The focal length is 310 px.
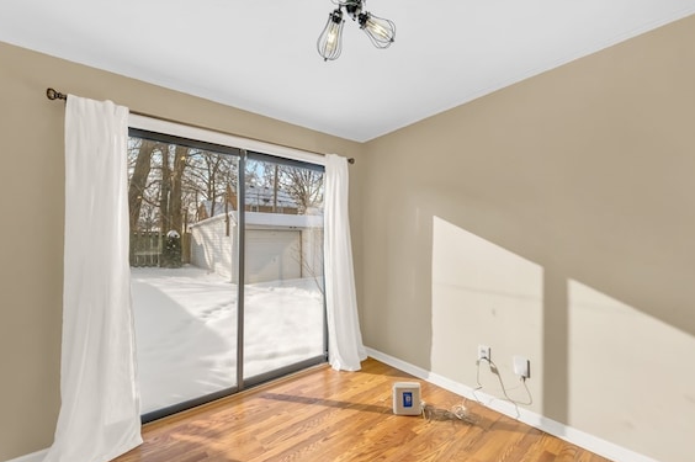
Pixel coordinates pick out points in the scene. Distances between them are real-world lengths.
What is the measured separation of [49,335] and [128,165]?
1178 mm

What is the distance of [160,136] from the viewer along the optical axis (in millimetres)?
2357

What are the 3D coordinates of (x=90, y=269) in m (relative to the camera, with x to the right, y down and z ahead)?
(-1.57, 0.24, 1.92)

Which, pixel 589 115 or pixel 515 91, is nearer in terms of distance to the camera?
pixel 589 115

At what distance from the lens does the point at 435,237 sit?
282cm

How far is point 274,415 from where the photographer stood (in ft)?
7.58

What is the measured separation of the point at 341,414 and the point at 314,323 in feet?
3.60

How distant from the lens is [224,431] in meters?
2.13

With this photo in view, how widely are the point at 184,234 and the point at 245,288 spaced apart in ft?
2.25

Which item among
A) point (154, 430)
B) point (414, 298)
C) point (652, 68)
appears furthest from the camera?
point (414, 298)

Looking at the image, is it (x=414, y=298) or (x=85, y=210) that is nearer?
(x=85, y=210)

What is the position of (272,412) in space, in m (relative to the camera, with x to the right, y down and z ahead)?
(-0.58, 1.41, 2.36)

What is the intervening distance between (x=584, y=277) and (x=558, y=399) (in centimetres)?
84

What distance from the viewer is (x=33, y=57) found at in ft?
6.32

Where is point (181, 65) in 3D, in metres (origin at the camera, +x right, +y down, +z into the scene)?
(-1.11, -1.11, 2.15)

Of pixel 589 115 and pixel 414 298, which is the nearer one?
pixel 589 115

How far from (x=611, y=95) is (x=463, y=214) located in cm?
118

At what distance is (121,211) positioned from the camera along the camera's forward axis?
2.06 metres

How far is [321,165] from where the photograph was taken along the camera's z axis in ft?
10.8

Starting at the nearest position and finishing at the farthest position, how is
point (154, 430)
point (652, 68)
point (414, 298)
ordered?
point (652, 68)
point (154, 430)
point (414, 298)

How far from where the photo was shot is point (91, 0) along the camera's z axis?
5.32 ft

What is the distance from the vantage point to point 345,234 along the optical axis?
3.22 metres

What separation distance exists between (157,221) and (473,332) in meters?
2.62
